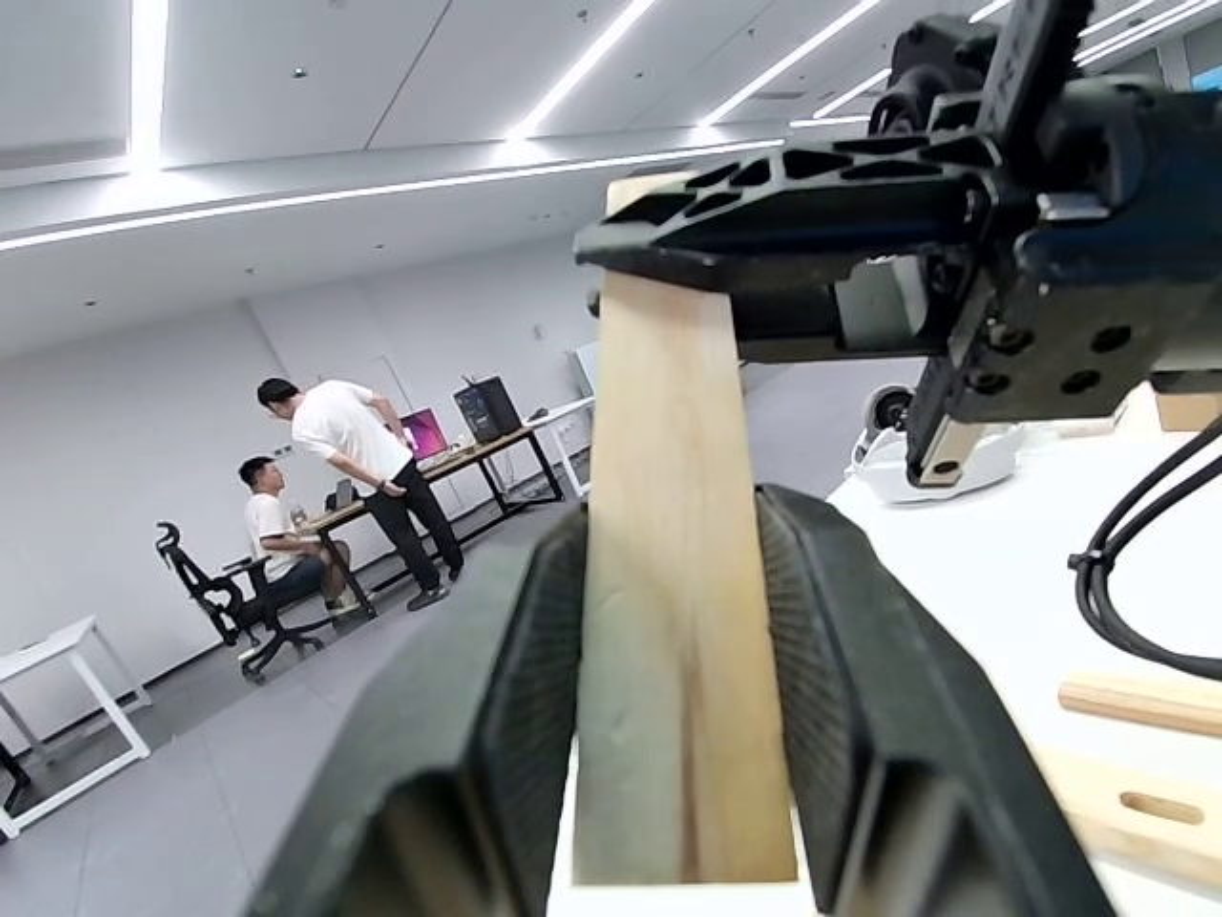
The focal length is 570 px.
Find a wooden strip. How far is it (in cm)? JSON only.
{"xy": [680, 774], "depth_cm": 7.6}
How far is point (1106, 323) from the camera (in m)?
0.115
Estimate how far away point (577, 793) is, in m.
0.076
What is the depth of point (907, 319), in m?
0.143
